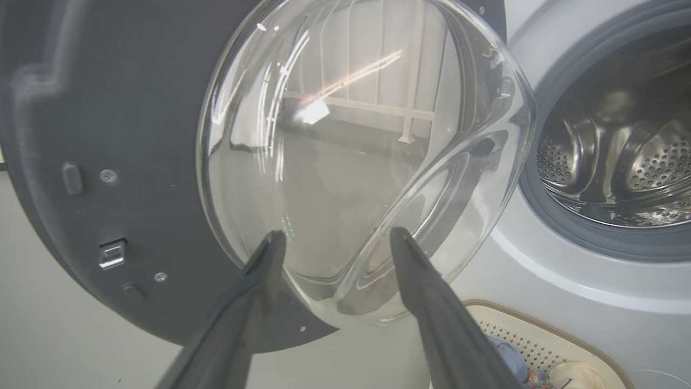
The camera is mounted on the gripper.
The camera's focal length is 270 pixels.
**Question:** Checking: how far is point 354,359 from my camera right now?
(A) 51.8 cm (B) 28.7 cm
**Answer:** (A) 51.8 cm

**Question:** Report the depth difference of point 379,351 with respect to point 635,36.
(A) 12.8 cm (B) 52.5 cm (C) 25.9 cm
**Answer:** (C) 25.9 cm

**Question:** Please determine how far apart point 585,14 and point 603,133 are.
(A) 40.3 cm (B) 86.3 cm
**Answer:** (A) 40.3 cm

